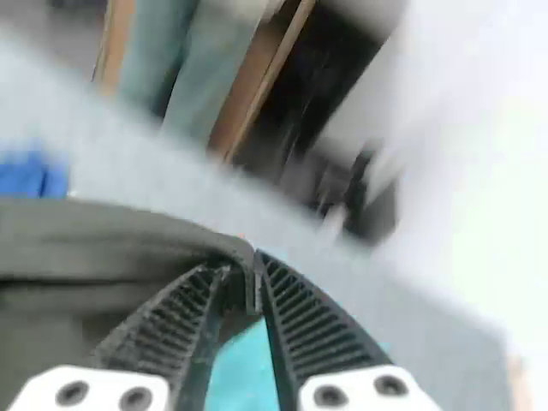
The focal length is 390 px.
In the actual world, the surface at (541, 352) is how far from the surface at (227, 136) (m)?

0.978 m.

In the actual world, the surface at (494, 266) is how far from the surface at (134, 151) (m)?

0.700 m.

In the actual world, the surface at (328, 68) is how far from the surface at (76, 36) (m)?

1.062 m.

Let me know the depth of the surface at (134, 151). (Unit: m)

0.536 m.

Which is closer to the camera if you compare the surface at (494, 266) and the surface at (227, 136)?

The surface at (494, 266).

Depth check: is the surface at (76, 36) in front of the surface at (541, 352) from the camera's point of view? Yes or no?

No.

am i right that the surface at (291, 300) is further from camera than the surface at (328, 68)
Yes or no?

No.

